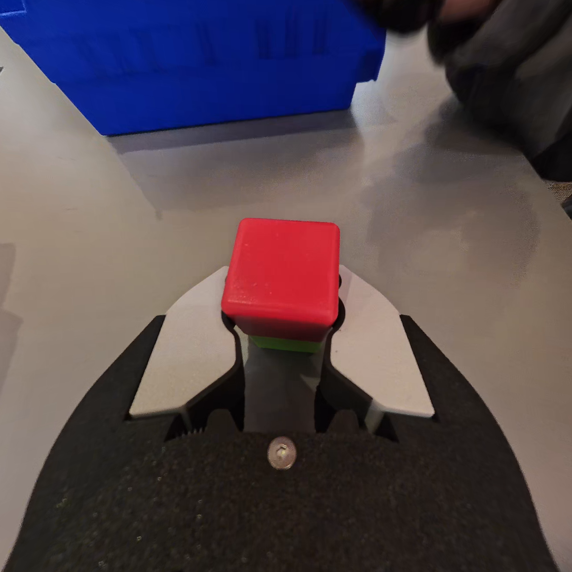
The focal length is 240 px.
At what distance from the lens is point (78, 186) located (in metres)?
0.227

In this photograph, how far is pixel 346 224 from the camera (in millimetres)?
197

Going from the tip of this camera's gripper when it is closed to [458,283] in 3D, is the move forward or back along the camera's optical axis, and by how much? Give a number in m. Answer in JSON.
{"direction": "forward", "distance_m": 0.028}

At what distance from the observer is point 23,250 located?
0.200 m

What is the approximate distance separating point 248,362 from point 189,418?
0.095 meters

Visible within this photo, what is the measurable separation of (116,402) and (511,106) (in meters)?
0.327

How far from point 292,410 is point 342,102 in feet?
0.948

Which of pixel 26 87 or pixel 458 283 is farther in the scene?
pixel 26 87

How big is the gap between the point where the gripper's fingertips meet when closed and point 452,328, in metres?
0.118

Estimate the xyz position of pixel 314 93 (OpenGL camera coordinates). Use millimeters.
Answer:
(28, 190, -236)

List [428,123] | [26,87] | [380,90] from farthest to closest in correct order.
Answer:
1. [26,87]
2. [380,90]
3. [428,123]

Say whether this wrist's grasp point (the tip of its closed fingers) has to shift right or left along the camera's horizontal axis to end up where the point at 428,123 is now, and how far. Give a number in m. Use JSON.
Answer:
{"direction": "right", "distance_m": 0.145}

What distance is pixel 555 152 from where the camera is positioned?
7.93 inches

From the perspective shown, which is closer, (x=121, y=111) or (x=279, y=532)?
(x=279, y=532)

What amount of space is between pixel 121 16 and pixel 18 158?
0.614 feet

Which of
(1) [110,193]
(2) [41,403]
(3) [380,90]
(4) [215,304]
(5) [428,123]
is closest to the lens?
(4) [215,304]

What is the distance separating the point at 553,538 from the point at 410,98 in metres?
0.355

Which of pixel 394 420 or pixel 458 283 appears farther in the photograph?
pixel 458 283

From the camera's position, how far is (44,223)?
8.30 inches

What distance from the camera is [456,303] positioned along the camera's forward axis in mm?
166

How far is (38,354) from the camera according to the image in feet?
0.537

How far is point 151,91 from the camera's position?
21.7 centimetres

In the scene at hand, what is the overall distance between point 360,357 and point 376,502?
0.120ft

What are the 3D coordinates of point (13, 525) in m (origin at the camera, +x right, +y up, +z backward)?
(-0.144, -0.126, -0.127)

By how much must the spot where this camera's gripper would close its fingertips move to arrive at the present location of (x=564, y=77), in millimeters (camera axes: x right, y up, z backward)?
(194, 135, -23)

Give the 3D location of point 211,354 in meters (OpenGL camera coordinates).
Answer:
(-0.023, -0.022, -0.075)

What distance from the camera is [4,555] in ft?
0.400
